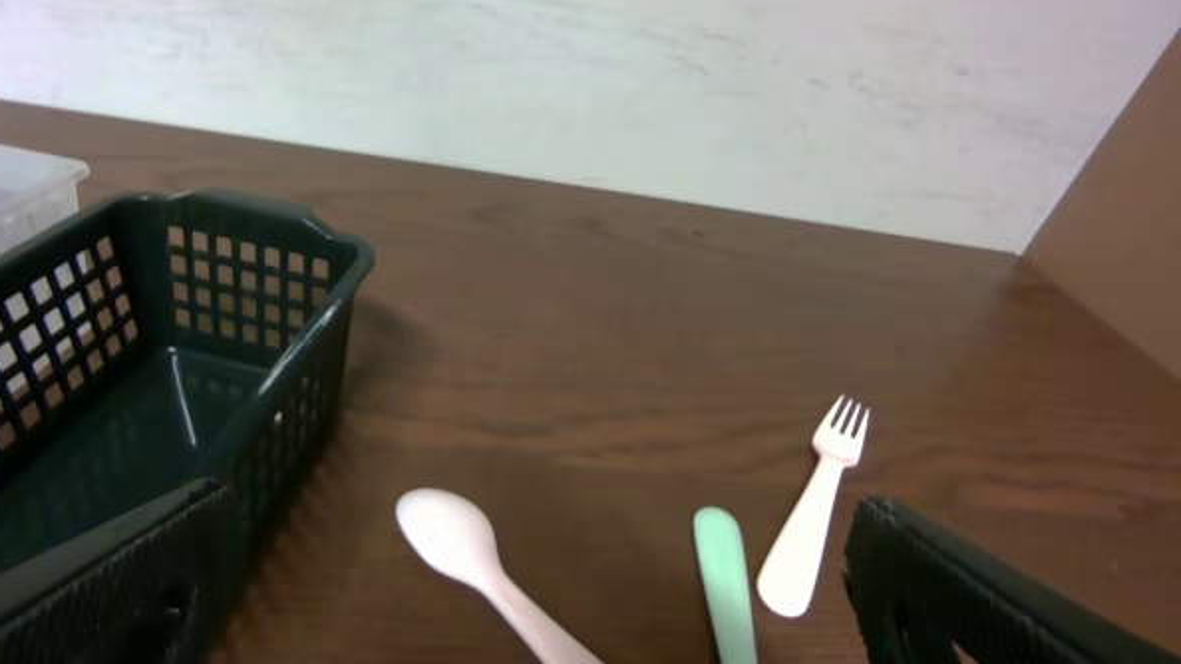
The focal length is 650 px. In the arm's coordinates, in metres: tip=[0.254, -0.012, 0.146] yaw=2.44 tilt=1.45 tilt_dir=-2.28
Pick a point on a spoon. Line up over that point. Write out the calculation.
Spoon: pixel (446, 525)
Going straight down, the gripper lands: below the image
Gap right in the image ≈ -0.025 m
Gap up in the image ≈ 0.123 m
Image right, in the arm's axes = (cos(yaw), sin(yaw)) = (cos(2.44), sin(2.44)) = (-0.764, 0.645)
Image up, in the arm's axes = (-sin(yaw), cos(yaw)) = (-0.645, -0.764)
Move = gap right × image right + gap up × image up = -0.025 × (-0.764, 0.645) + 0.123 × (-0.645, -0.764) = (-0.060, -0.110) m
Target = tip + move = (0.254, -0.012) + (-0.060, -0.110) = (0.194, -0.122) m
Distance to move = √((-0.060)² + (-0.110)²) = 0.125 m
Lined up to begin with (within 0.02 m)? 0.125 ≥ 0.02, so no
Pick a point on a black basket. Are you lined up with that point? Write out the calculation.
Black basket: pixel (128, 358)
Going straight down, the gripper lands: below the image
Gap right in the image ≈ -0.191 m
Gap up in the image ≈ 0.188 m
Image right, in the arm's axes = (cos(yaw), sin(yaw)) = (cos(2.44), sin(2.44)) = (-0.764, 0.645)
Image up, in the arm's axes = (-sin(yaw), cos(yaw)) = (-0.645, -0.764)
Move = gap right × image right + gap up × image up = -0.191 × (-0.764, 0.645) + 0.188 × (-0.645, -0.764) = (0.025, -0.267) m
Target = tip + move = (0.254, -0.012) + (0.025, -0.267) = (0.279, -0.279) m
Distance to move = √(0.025² + (-0.267)²) = 0.268 m
Lined up (within 0.02 m)? 0.268 ≥ 0.02, so no
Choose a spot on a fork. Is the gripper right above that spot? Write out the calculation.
Fork: pixel (790, 567)
Going straight down, the gripper lands: below the image
Gap right in the image ≈ 0.130 m
Gap up in the image ≈ 0.122 m
Image right, in the arm's axes = (cos(yaw), sin(yaw)) = (cos(2.44), sin(2.44)) = (-0.764, 0.645)
Image up, in the arm's axes = (-sin(yaw), cos(yaw)) = (-0.645, -0.764)
Move = gap right × image right + gap up × image up = 0.130 × (-0.764, 0.645) + 0.122 × (-0.645, -0.764) = (-0.178, -0.009) m
Target = tip + move = (0.254, -0.012) + (-0.178, -0.009) = (0.076, -0.021) m
Distance to move = √((-0.178)² + (-0.009)²) = 0.178 m
Lined up (within 0.02 m)? 0.178 ≥ 0.02, so no
